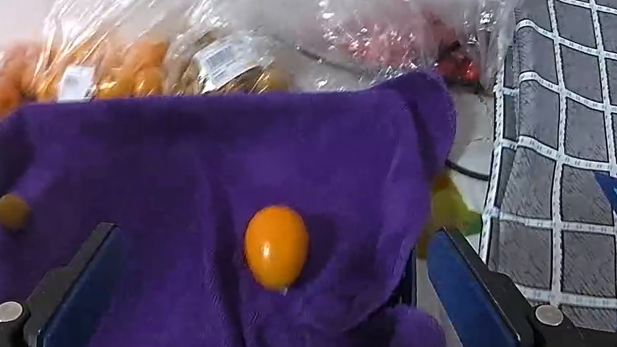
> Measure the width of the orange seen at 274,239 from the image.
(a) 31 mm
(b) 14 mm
a
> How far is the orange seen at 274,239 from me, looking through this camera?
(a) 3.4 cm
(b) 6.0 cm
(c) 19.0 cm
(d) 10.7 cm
c
